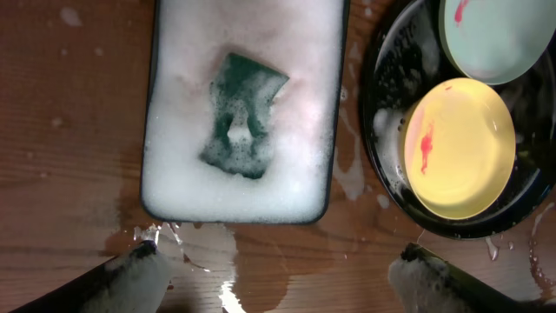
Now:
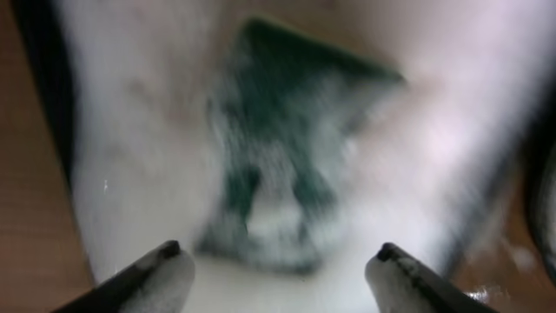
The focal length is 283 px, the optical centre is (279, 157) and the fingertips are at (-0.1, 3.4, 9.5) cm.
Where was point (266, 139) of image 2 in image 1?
[235, 98]
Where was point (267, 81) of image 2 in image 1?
[236, 74]
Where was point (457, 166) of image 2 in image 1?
[320, 120]
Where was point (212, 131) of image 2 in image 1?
[211, 97]
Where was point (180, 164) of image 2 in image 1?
[195, 112]
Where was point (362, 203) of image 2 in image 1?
[280, 137]
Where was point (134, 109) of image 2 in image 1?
[178, 87]
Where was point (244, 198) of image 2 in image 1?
[224, 131]
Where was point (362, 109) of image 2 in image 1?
[275, 91]
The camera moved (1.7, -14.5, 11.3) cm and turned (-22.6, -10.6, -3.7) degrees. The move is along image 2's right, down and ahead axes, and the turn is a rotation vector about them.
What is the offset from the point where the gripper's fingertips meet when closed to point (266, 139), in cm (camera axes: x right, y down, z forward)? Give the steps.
Match in image 1: (235, 98)
Lens distortion: small
With the camera's turn undone = (235, 98) rotated by (22.6, 10.6, 3.7) degrees = (294, -37)
Disparity in y = -37 - 139 = -176 px
Pixels from centre = -37 - 157 = -194 px
Depth = (focal length * move down - pixels from centre * move ahead) / disparity = (283 * (-14.5) - (-194) * 11.3) / (-176) = (-4103.5 - (-2192.2)) / (-176) = -1911.3 / (-176) = 10.9 cm
Right of the camera = (x - centre x) * depth / focal length = (266 - 279) * 10.9 / 283 = -0.5 cm
Down from the camera = (y - centre y) * depth / focal length = (139 - 157) * 10.9 / 283 = -0.7 cm
Offset = (right, down, depth) - fingertips = (-0.5, -0.7, 10.9) - (-0.1, 3.4, 9.5) = (-0.4, -4.1, 1.4) cm
Between the fingers? no
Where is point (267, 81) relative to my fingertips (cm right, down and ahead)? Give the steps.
Match in image 1: (236, 74)
Lens distortion: small
With the camera's turn undone = (236, 74) rotated by (22.6, 10.6, 3.7) degrees = (296, -72)
Disparity in y = -72 - 81 = -153 px
Pixels from centre = -72 - 157 = -229 px
Depth = (focal length * move down - pixels from centre * move ahead) / disparity = (283 * (-14.5) - (-229) * 11.3) / (-153) = (-4103.5 - (-2587.7)) / (-153) = -1515.8 / (-153) = 9.9 cm
Right of the camera = (x - centre x) * depth / focal length = (267 - 279) * 9.9 / 283 = -0.4 cm
Down from the camera = (y - centre y) * depth / focal length = (81 - 157) * 9.9 / 283 = -2.7 cm
Offset = (right, down, depth) - fingertips = (-0.4, -2.7, 9.9) - (-0.1, 3.4, 9.5) = (-0.3, -6.1, 0.4) cm
Between the fingers? no
